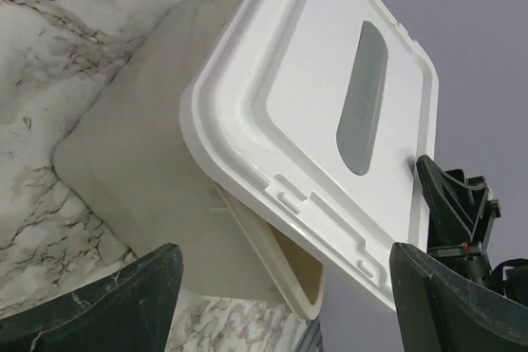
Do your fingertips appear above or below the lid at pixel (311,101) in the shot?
below
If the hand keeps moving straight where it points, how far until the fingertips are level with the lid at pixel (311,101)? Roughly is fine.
roughly 5 in
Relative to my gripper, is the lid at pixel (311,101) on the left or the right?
right
